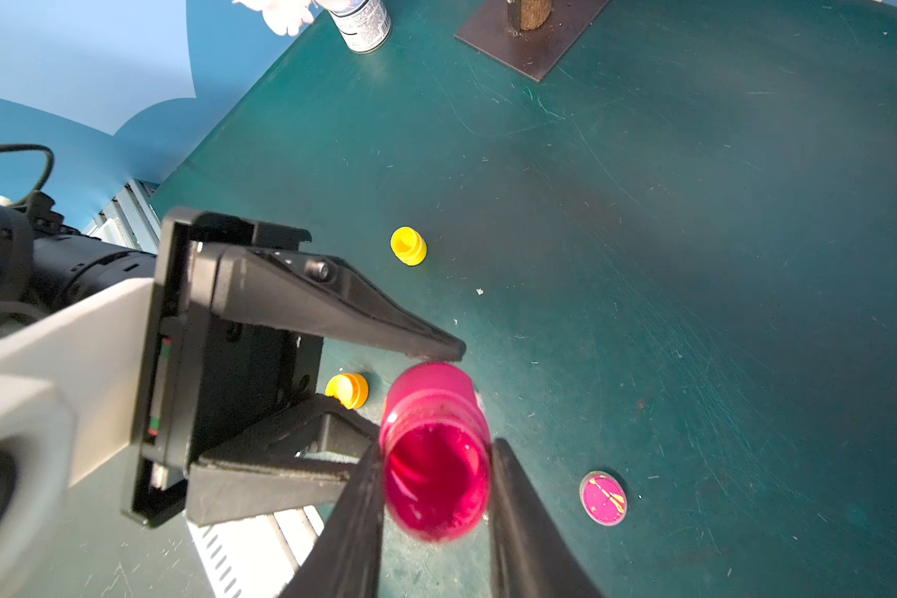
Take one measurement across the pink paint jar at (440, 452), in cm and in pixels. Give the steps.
Real size: about 2.6 cm
Edge pixels: (382, 452), (488, 452)
Size in the image = 488 - 382 = 106 px
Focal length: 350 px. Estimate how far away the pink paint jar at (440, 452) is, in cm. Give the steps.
Depth = focal length * real size / size in the image = 350 * 2.6 / 106 = 8.6 cm
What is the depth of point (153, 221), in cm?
53.0
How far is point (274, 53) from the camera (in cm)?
57.1
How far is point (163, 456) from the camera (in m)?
0.112
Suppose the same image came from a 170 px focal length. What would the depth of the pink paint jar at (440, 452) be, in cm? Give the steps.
Depth = focal length * real size / size in the image = 170 * 2.6 / 106 = 4.2 cm
